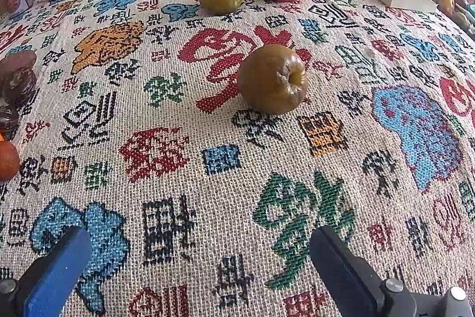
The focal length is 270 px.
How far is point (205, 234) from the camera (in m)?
0.143
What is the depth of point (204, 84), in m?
0.214
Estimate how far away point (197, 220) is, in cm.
14.9
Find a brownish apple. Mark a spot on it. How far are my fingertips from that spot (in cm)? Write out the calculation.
Where the fingertips would meet: pixel (200, 226), depth ~ 12.9 cm
Brownish apple: pixel (273, 85), depth ~ 16.0 cm
Ahead = object depth - fingertip depth = 16.0 - 12.9 = 3.1 cm
Right of the fingertips ~ 4.6 cm
Down from the fingertips ~ -7.9 cm
Distance = sqrt(ahead**2 + right**2 + down**2) = sqrt(3.1**2 + 4.6**2 + (-7.9)**2) = 9.7 cm
